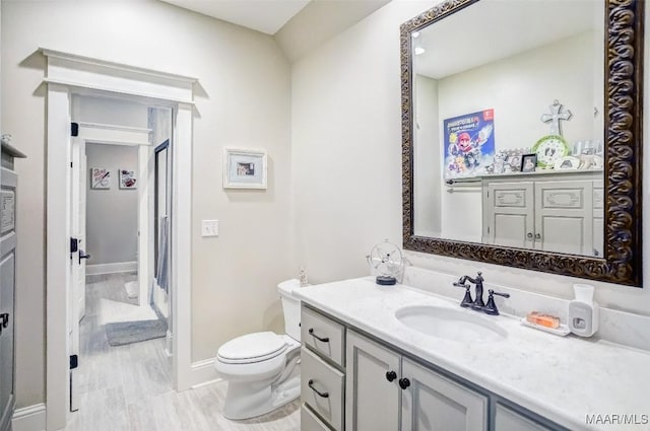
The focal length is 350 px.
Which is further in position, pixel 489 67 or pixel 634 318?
pixel 489 67

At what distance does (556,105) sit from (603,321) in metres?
0.76

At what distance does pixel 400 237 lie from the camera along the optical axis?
1.93 metres

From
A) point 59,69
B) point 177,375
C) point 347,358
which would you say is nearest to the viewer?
point 347,358

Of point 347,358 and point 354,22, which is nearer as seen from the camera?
point 347,358

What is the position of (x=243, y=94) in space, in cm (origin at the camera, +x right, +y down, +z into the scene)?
(-62, -92, 268)

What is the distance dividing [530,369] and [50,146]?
2.51m

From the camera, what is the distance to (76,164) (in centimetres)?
273

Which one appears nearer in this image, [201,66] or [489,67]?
[489,67]

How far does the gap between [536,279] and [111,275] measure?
6701mm

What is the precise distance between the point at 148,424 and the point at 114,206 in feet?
17.4

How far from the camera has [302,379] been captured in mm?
1722

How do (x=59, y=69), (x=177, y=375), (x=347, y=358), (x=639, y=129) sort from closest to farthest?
(x=639, y=129) < (x=347, y=358) < (x=59, y=69) < (x=177, y=375)

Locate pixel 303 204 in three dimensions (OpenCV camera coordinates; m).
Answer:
(-0.17, -0.09, 2.80)

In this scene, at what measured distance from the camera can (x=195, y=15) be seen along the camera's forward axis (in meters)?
2.47

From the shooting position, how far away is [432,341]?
1110 millimetres

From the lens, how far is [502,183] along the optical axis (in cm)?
147

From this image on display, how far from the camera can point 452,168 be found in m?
1.68

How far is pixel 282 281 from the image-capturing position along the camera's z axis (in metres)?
2.91

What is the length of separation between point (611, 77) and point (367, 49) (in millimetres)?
1334

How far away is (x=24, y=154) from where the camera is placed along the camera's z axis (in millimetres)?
1775

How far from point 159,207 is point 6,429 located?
298 cm

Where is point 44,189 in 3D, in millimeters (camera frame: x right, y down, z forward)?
(-1604, -151, 2008)
